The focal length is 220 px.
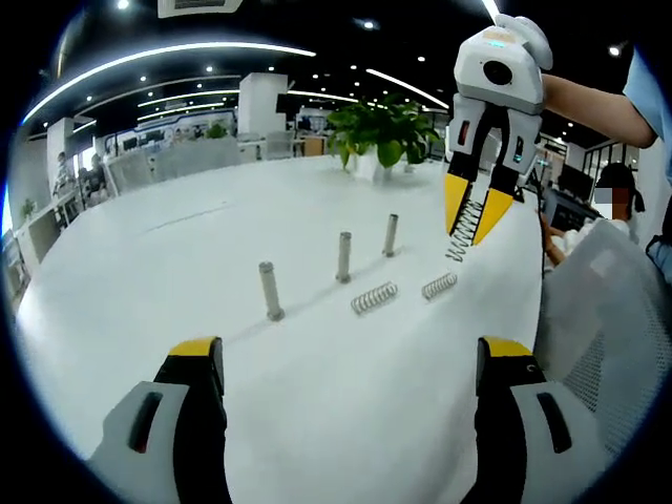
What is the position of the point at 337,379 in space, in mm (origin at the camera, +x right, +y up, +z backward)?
(-5, -102, -147)

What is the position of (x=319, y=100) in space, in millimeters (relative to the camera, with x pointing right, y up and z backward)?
(-707, 4109, -5291)

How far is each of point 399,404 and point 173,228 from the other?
467 millimetres

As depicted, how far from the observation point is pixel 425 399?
130 mm

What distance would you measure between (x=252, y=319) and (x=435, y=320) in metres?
0.18

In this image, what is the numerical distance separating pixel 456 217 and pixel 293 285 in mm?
181

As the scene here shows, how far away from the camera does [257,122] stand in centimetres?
428.3

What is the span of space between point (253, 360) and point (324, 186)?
543 millimetres

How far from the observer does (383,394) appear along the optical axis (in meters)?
0.14

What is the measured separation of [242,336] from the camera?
172mm

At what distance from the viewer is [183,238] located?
12.38 inches

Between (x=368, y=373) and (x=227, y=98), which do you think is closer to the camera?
(x=368, y=373)

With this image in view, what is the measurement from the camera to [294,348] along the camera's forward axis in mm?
170

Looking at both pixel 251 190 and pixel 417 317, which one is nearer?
pixel 417 317

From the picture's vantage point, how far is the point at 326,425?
0.369 ft

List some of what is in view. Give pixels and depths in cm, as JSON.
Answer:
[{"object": "pins", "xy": [344, 257], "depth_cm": 23.6}]

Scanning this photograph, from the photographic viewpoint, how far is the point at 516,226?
1.588ft

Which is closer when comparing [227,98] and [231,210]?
[231,210]
